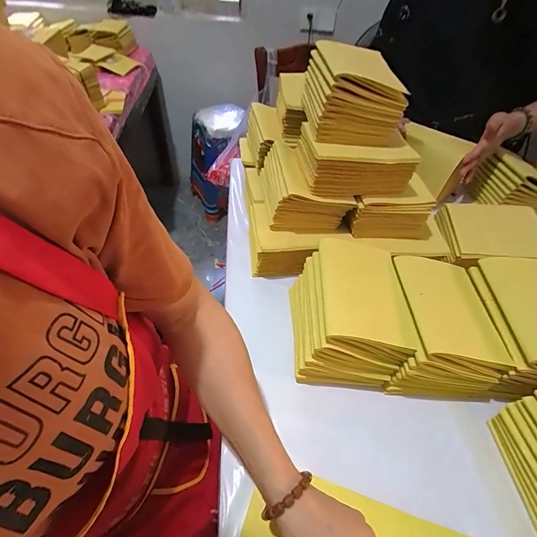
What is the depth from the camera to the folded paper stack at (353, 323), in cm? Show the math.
Edges: (353, 242), (353, 387)
Actual size across the view ≈ 20.7 cm
Size in the image = 387 - 242 = 145 px
Focal length ≈ 320 px
Depth = focal length · actual size / size in the image = 320 · 20.7 / 145 = 45.7 cm
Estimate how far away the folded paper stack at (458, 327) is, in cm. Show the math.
Edges: (450, 264), (450, 398)
Actual size across the view ≈ 18.9 cm
Size in the image = 398 - 264 = 134 px
Depth = focal length · actual size / size in the image = 320 · 18.9 / 134 = 45.1 cm
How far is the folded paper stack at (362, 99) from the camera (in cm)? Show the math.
Edges: (347, 44), (347, 145)
Actual size across the view ≈ 15.3 cm
Size in the image = 145 - 44 = 101 px
Depth = focal length · actual size / size in the image = 320 · 15.3 / 101 = 48.5 cm
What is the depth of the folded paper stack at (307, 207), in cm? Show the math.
Edges: (265, 200), (355, 200)
Actual size across the view ≈ 16.0 cm
Size in the image = 355 - 265 = 90 px
Depth = focal length · actual size / size in the image = 320 · 16.0 / 90 = 56.9 cm
